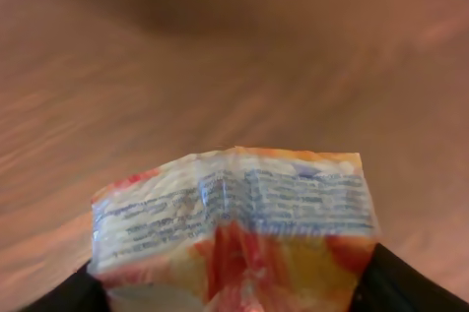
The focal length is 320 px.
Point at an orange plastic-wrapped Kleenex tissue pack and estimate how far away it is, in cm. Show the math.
Location: (235, 229)
Edges: (94, 229), (376, 229)
Span in pixels = 376 - 94 = 282 px
Actual span: about 6.4 cm
Depth = focal length * actual span / span in pixels = 320 * 6.4 / 282 = 7.3 cm
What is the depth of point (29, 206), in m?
0.245
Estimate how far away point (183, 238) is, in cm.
6.6
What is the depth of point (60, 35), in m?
0.241
